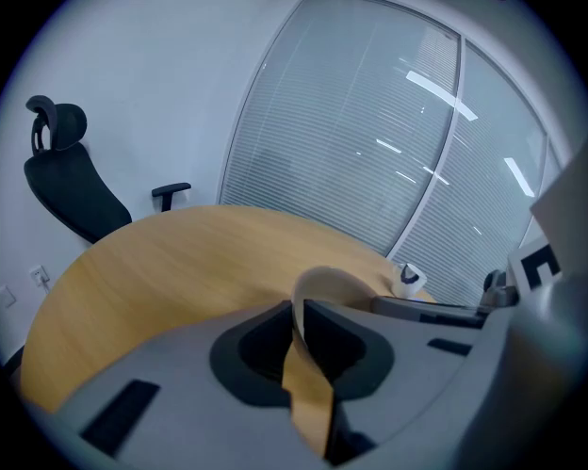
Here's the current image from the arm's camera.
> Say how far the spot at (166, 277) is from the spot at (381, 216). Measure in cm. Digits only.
81.0
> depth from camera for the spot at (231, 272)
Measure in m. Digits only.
0.235
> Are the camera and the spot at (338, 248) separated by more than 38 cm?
Yes.
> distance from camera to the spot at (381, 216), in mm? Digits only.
647
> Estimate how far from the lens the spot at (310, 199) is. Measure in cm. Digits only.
71.9
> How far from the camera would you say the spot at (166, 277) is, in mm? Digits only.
169
